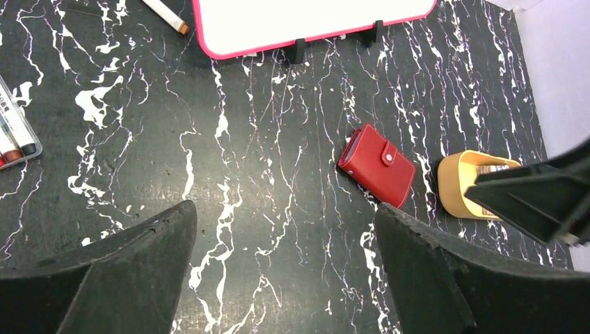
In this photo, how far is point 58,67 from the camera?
0.278 m

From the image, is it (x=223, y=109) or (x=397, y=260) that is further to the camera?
(x=223, y=109)

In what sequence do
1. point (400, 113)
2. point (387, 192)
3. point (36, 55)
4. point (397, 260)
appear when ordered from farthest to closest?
point (400, 113), point (387, 192), point (36, 55), point (397, 260)

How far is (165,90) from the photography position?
1.044 feet

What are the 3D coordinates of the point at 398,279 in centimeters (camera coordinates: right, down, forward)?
(4.2, 4.2, 11.6)

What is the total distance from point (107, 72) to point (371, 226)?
0.355 meters

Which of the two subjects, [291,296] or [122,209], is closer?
[122,209]

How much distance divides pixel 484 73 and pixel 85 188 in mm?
705

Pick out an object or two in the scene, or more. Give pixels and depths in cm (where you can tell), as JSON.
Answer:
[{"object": "pink-framed whiteboard", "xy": [313, 21], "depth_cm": 37.5}, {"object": "tray", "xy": [456, 184], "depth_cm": 43.8}, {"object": "card holder", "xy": [376, 166], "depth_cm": 40.0}, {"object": "marker", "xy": [165, 15], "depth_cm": 32.7}, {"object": "credit cards", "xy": [496, 169]}]

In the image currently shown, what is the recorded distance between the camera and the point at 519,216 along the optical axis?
0.905 ft

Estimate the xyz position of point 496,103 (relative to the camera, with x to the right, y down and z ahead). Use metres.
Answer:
(0.420, -0.135, 0.604)

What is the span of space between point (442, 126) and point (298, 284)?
1.208ft

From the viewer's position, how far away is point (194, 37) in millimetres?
344

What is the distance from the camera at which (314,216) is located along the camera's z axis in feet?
1.207

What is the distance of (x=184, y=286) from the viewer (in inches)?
11.38

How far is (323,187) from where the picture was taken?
0.381 meters

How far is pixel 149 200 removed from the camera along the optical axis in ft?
0.953

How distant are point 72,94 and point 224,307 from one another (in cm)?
25.2
